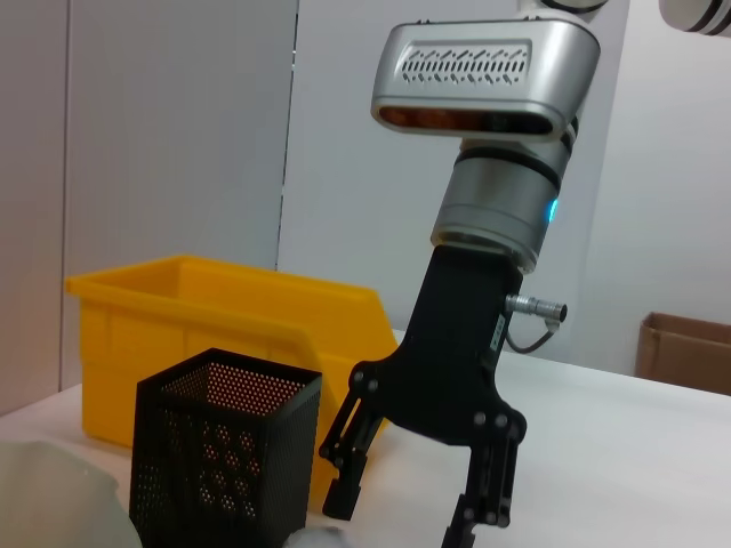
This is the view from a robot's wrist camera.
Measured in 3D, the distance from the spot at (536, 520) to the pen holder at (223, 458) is 243 mm.
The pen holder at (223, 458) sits 329 mm from the camera.
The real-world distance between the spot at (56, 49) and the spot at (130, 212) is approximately 159 mm.
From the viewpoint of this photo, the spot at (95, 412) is 504 mm away.
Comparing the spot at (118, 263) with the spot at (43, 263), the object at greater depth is the spot at (118, 263).
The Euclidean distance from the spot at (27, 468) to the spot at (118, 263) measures 293 mm.
